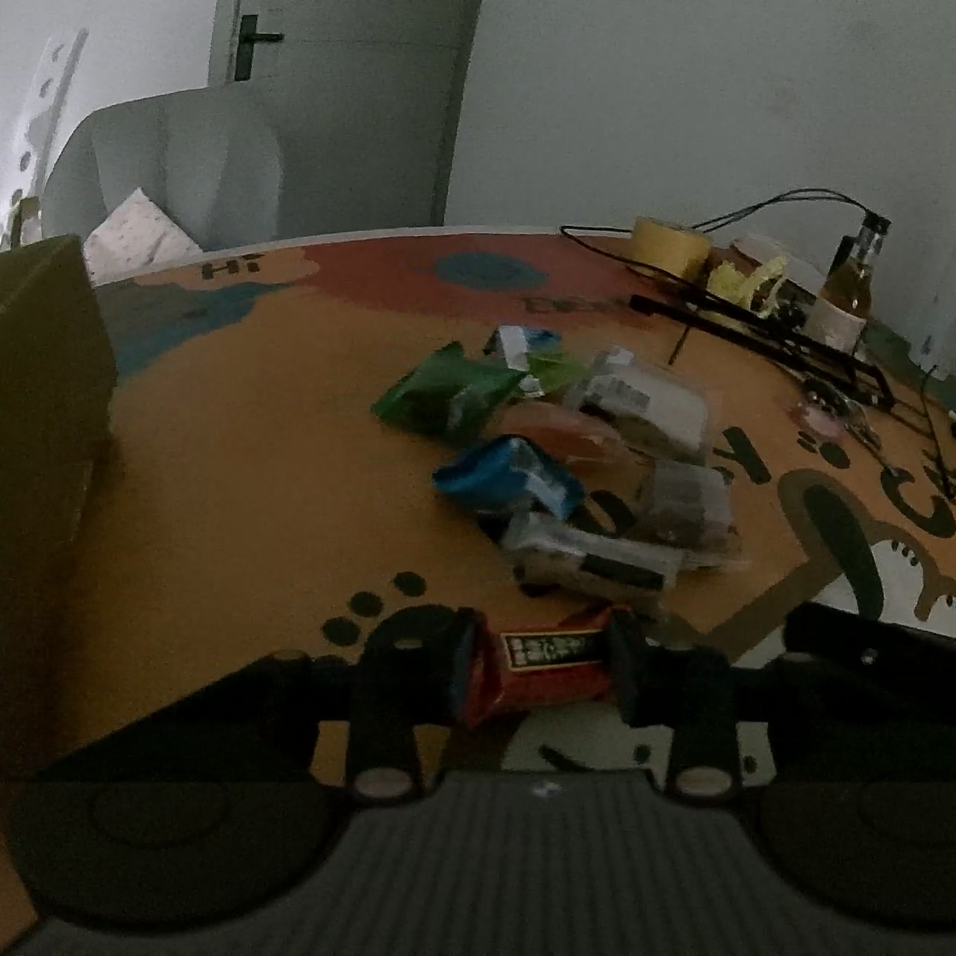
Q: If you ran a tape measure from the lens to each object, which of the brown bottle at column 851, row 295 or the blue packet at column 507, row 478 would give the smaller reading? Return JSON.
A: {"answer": "the blue packet"}
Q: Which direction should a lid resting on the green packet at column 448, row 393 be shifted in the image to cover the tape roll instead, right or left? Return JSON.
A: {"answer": "right"}
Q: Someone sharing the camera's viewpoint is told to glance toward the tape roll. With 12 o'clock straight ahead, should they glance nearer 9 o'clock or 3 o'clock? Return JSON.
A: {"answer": "3 o'clock"}
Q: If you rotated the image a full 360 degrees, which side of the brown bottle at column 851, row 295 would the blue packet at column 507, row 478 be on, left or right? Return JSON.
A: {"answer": "left"}
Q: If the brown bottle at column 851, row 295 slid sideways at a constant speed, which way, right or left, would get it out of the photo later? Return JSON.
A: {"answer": "left"}
